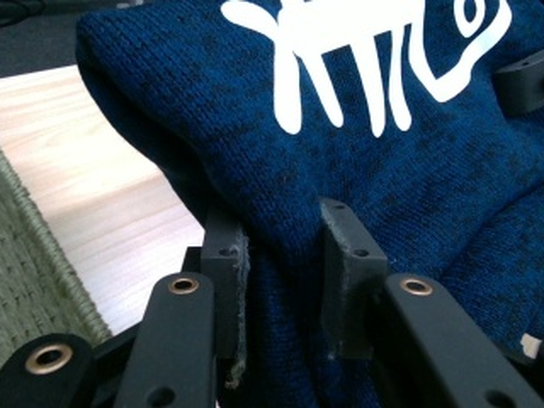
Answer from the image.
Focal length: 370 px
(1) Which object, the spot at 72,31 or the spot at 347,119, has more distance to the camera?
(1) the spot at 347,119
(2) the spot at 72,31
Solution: (2)
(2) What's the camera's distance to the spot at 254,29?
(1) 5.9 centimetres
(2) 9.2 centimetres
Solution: (2)
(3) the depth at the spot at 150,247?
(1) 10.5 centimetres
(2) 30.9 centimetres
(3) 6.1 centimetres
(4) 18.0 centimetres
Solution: (2)
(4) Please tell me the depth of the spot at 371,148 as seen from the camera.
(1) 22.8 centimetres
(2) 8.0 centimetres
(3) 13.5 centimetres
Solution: (3)
